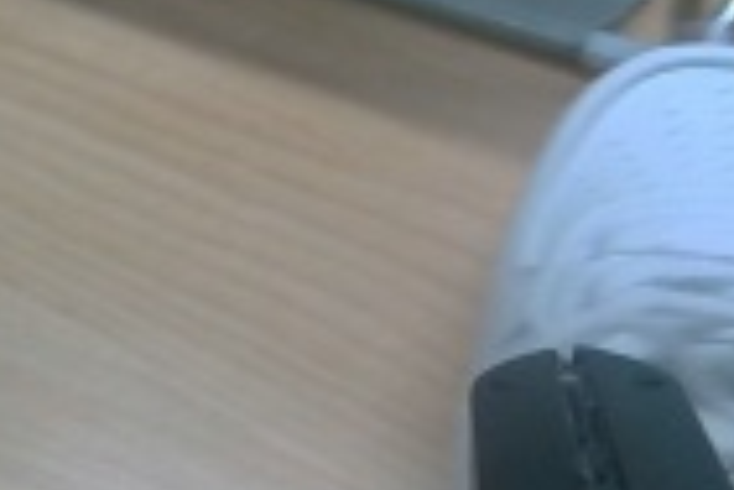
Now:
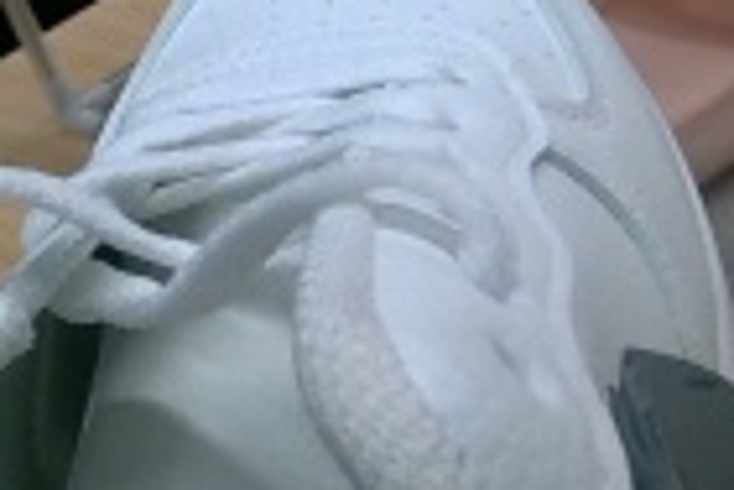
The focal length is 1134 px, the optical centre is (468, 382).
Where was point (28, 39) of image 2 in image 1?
out of view
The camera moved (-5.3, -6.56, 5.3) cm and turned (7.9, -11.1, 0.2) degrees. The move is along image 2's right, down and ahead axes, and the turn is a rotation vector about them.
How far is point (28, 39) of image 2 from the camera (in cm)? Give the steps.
In image 1: out of view, so can't triangulate
Depth ≈ 51.3 cm
